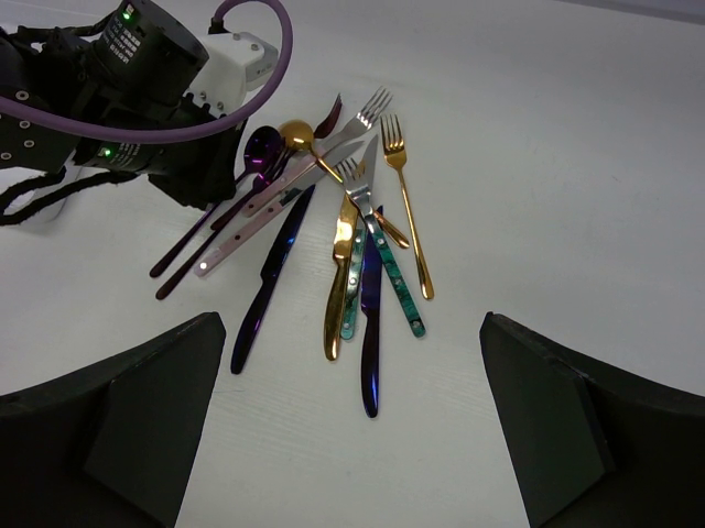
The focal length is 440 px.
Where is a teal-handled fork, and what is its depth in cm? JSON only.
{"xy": [356, 182], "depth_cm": 47.3}
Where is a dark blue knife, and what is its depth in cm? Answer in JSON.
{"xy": [280, 250], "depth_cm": 45.3}
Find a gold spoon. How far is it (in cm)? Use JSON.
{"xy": [297, 132], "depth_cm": 49.3}
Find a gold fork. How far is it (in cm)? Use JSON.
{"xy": [394, 153], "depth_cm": 48.3}
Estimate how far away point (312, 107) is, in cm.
51.2
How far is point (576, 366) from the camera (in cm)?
9.2
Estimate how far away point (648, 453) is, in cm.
6.4
